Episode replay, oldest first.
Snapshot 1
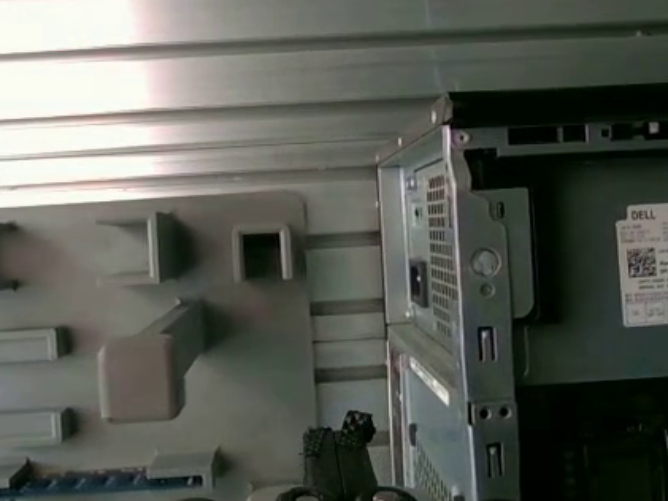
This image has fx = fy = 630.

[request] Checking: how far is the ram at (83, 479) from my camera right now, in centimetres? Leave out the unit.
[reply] 35.6
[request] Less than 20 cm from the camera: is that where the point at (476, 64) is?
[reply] No.
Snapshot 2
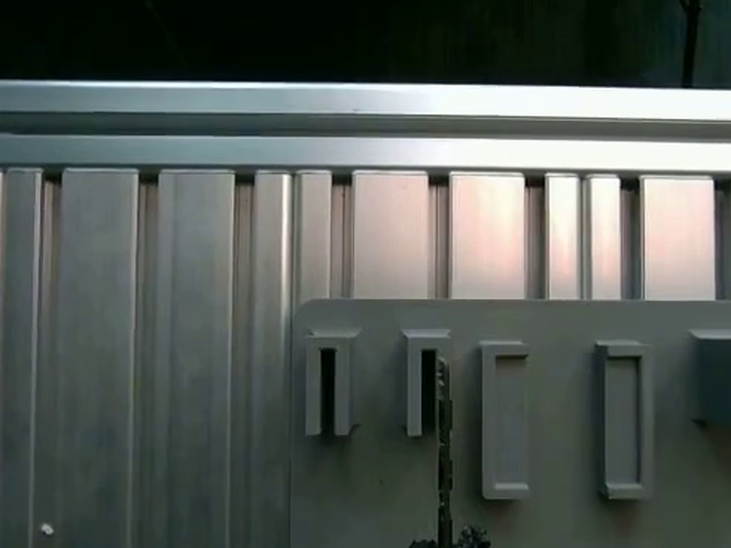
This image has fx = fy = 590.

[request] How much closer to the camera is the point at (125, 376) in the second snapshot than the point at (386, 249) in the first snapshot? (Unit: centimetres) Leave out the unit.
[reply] 12.9
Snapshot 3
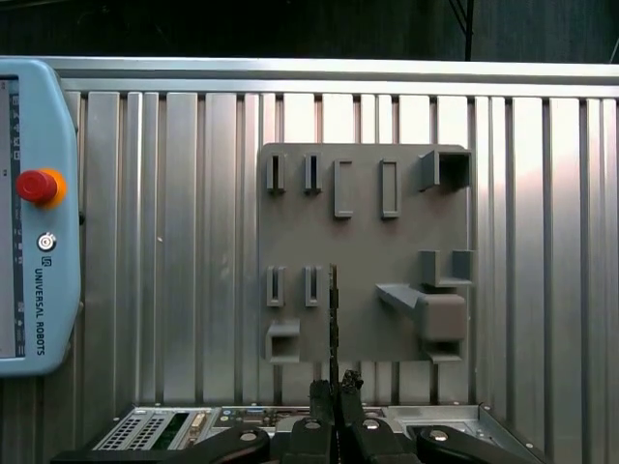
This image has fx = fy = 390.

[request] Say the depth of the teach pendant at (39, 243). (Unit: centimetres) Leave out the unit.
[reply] 34.6
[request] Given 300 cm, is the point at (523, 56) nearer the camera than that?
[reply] Yes.
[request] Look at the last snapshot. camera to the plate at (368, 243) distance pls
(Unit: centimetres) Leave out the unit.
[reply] 38.1
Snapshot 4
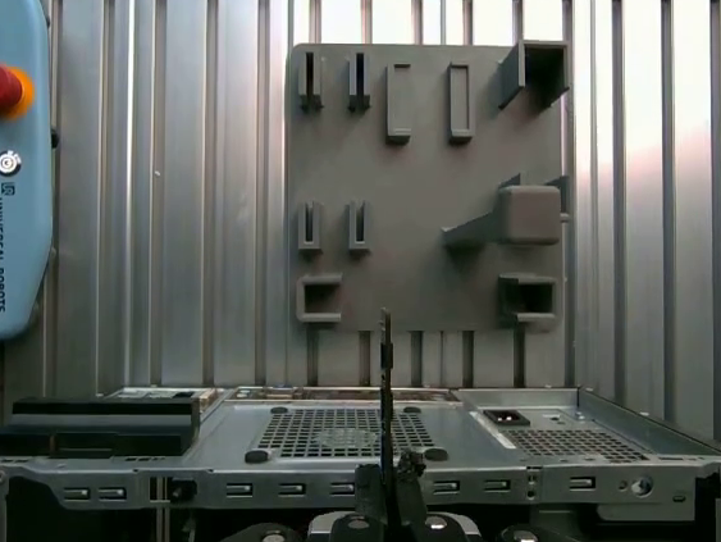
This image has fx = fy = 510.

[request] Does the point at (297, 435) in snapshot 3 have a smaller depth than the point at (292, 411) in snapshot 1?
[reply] Yes.
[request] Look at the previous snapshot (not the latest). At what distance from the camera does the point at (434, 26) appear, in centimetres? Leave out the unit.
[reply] 122.0
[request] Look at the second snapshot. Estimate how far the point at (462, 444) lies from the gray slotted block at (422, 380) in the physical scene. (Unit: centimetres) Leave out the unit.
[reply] 3.2
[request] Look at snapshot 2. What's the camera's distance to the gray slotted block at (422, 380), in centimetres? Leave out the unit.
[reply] 21.8
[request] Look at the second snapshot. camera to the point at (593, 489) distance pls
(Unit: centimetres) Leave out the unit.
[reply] 22.1
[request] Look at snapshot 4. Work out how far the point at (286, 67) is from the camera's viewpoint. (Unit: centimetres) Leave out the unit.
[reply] 38.7
